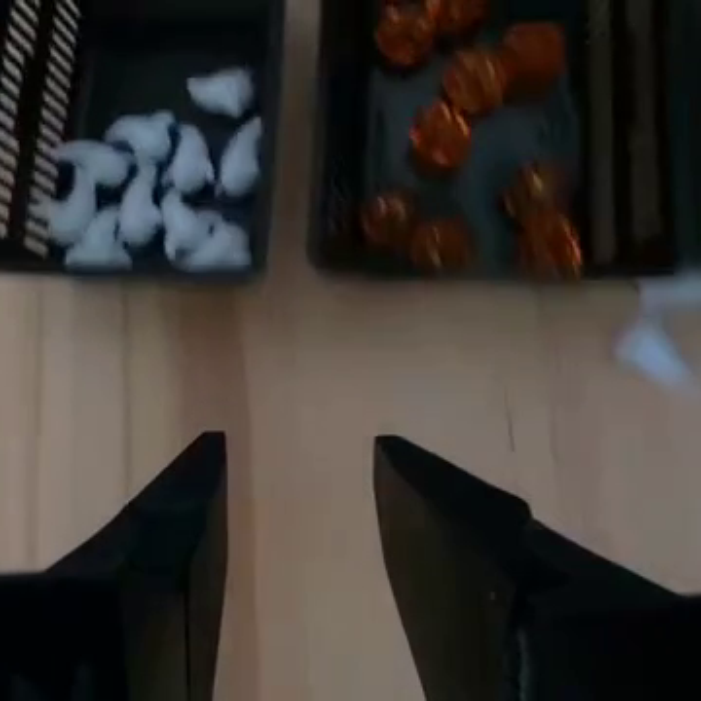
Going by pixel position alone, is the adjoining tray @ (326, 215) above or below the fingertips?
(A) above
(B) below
A

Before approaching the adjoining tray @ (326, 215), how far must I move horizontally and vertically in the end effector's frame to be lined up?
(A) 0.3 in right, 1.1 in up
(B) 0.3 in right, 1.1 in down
A

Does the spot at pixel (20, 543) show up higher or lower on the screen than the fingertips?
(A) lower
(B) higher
A

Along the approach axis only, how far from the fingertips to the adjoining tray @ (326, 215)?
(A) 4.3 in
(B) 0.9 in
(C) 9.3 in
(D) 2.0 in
A

